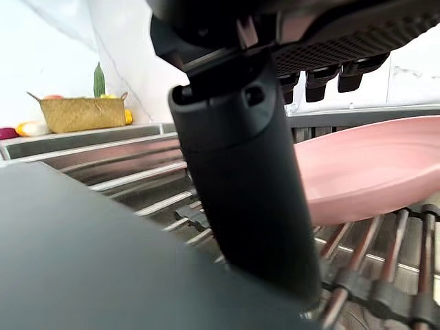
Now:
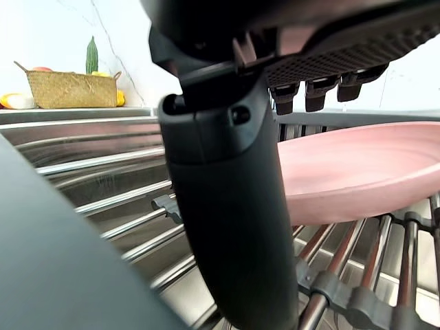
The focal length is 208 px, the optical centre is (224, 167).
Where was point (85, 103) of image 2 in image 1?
[96, 126]
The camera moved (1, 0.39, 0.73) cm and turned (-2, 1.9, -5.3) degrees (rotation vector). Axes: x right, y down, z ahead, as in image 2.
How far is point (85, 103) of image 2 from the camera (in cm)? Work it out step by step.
In image 1: (96, 126)
Lens distortion: small
Corrected for the turn = (96, 126) rotated by (2, -1.9, 5.3) degrees = (90, 105)
Disparity in x = 90 − 85 = 5 px, too small to triangulate
Depth ≈ 58.0 cm
